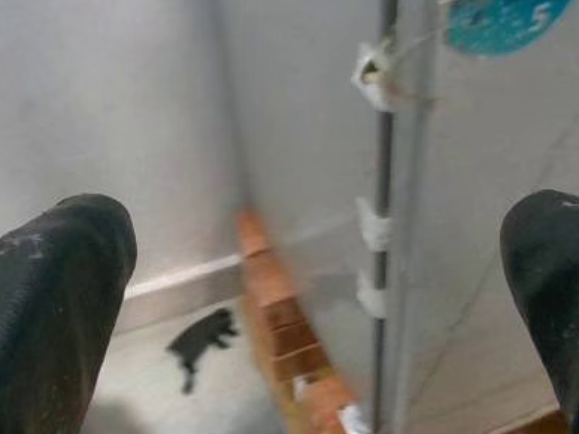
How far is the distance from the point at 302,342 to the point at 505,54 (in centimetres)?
62.5

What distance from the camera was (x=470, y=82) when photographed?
30.3 centimetres

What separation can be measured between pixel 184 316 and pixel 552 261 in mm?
985

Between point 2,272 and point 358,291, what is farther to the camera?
point 358,291

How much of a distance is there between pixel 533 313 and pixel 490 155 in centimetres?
26.6

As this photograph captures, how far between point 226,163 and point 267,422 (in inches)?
15.33

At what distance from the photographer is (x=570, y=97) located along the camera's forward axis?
1.079ft

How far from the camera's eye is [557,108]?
33.2cm

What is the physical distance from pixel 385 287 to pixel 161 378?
574 millimetres

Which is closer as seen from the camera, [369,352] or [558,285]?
[558,285]

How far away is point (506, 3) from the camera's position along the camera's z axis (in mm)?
276

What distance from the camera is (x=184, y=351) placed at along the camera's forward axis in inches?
38.67

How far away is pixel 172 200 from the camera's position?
900 millimetres

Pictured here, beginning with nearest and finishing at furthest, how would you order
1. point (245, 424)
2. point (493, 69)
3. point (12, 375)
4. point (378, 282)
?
1. point (12, 375)
2. point (493, 69)
3. point (378, 282)
4. point (245, 424)

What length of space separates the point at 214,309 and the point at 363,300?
539 mm

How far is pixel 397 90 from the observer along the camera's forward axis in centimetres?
35.9

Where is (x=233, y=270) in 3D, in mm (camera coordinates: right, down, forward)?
(-94, 91, 1009)

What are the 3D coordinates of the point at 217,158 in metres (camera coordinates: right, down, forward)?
(-0.108, -0.085, 0.887)

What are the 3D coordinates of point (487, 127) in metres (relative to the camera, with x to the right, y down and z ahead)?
(0.107, -0.048, 0.326)

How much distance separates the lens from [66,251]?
7.4 cm

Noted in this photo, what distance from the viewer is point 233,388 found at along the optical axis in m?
0.935

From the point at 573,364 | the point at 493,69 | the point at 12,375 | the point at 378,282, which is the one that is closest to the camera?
the point at 12,375

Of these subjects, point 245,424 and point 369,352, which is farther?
point 245,424
